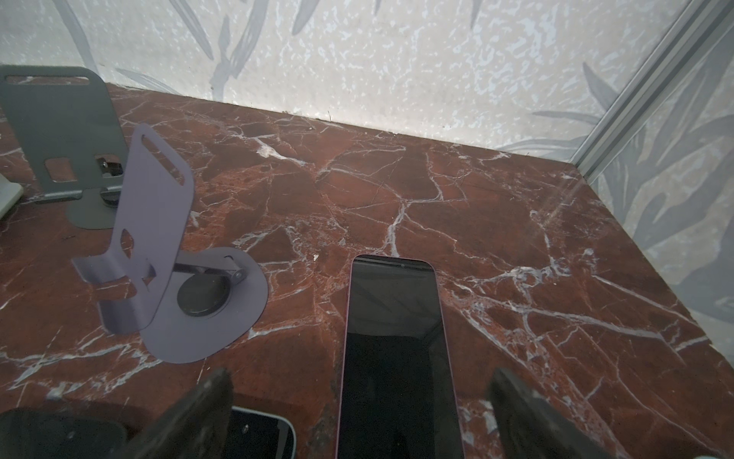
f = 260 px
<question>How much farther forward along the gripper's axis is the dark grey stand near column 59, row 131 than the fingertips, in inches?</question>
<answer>4.9 inches</answer>
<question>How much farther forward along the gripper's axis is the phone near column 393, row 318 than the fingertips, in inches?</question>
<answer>3.1 inches</answer>
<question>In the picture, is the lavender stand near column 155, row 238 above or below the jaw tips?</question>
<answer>above</answer>
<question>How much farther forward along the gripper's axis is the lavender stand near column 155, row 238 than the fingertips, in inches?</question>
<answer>1.9 inches</answer>
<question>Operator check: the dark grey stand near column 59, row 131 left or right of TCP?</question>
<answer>left</answer>
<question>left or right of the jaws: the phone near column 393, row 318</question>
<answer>right</answer>
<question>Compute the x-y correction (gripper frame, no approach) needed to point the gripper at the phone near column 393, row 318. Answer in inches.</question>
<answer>right 0.9 inches, down 1.9 inches</answer>
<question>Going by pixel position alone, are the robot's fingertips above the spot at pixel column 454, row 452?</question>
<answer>yes</answer>
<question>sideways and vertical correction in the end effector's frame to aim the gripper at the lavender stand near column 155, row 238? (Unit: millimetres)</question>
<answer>left 99 millimetres, up 30 millimetres</answer>
